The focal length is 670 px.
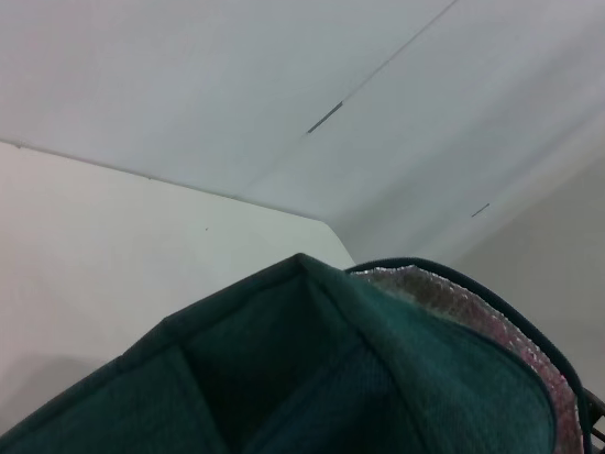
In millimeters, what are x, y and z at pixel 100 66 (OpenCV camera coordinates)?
(-126, -101, 426)

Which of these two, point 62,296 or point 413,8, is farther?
point 413,8

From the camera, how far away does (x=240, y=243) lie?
63.7 cm

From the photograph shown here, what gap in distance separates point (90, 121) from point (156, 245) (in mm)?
104

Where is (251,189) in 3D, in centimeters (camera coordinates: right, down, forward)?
(-5.3, -3.9, 68.9)

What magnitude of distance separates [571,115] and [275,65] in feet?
2.40

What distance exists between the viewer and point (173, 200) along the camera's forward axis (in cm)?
58.1

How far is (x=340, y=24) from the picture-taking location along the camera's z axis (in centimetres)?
52.5

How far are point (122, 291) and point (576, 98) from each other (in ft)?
2.70

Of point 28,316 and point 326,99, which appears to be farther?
point 326,99

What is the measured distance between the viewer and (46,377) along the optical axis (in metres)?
0.34

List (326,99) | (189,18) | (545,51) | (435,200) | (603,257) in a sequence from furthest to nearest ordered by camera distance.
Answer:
(603,257), (435,200), (545,51), (326,99), (189,18)

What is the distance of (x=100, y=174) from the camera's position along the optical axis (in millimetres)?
511

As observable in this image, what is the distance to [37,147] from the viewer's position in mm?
462

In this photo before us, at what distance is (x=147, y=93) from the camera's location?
47.2cm

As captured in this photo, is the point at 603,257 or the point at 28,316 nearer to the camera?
the point at 28,316

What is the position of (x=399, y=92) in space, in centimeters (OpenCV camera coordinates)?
(9.8, -13.6, 68.0)

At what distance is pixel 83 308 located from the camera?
400 millimetres

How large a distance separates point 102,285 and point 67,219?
0.05 metres

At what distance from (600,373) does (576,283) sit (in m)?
0.22

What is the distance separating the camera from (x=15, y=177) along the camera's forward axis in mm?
429

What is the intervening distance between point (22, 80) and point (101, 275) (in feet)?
0.42

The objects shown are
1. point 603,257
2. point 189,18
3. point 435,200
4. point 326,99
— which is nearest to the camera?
point 189,18
